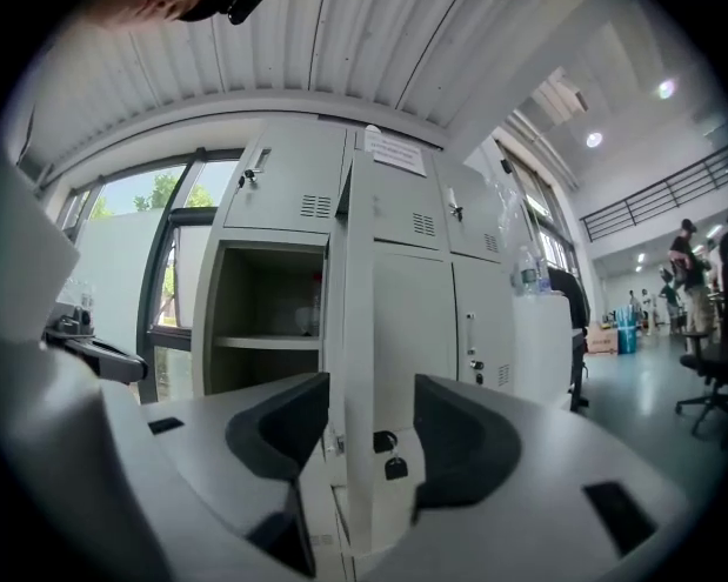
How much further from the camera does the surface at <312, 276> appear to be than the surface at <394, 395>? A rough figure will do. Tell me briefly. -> Roughly 13 inches.
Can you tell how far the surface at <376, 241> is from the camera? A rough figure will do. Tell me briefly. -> Maybe 16 inches.
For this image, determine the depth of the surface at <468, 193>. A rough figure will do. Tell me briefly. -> Roughly 22 inches from the viewpoint.
